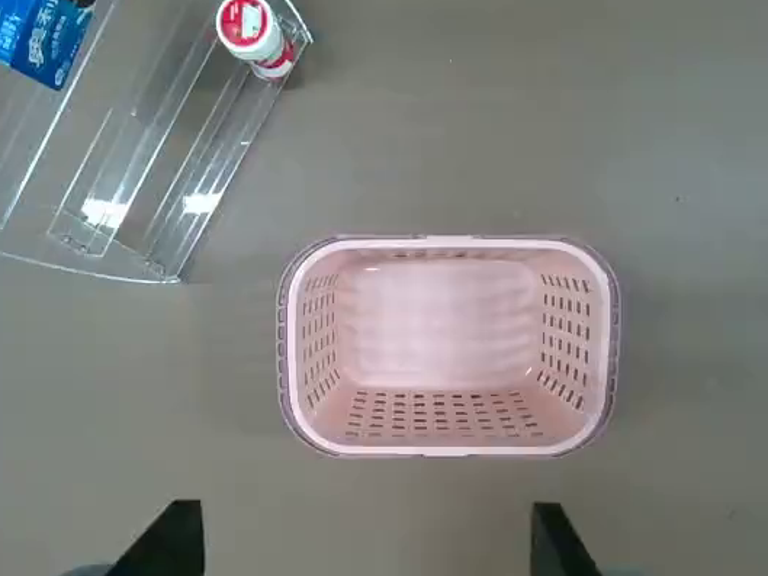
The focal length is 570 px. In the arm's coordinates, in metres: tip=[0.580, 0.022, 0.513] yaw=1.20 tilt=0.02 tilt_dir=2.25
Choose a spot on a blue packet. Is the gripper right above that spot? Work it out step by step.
Blue packet: pixel (28, 19)
Going straight down, the gripper lands at: (397, 322)
Error right in the image ≈ -0.248 m
Error up in the image ≈ 0.235 m
Image right, in the arm's axes = (cos(yaw), sin(yaw)) = (cos(1.20), sin(1.20)) = (0.362, 0.932)
Image up, in the arm's axes = (-sin(yaw), cos(yaw)) = (-0.932, 0.362)
Move = error right · image right + error up · image up = -0.248 · (0.362, 0.932) + 0.235 · (-0.932, 0.362) = (-0.309, -0.146) m
Goal = tip + move = (0.580, 0.022) + (-0.309, -0.146) = (0.271, -0.124) m
Distance to move = √((-0.309)² + (-0.146)²) = 0.342 m
Lined up (within 0.02 m)? 0.342 ≥ 0.02, so no
